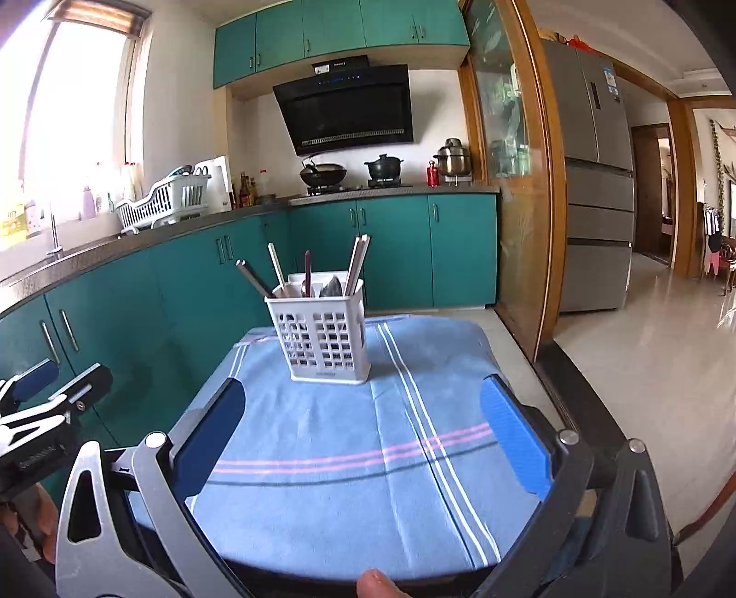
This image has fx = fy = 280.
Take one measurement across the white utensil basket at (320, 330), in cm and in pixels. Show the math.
True size ~ 17.9 cm
Edge pixels: (312, 274), (321, 382)
Size in pixels = sqrt((321 - 312)**2 + (382 - 274)**2) = 108 px
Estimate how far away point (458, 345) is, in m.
0.51
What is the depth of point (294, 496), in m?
0.26
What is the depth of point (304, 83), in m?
1.41
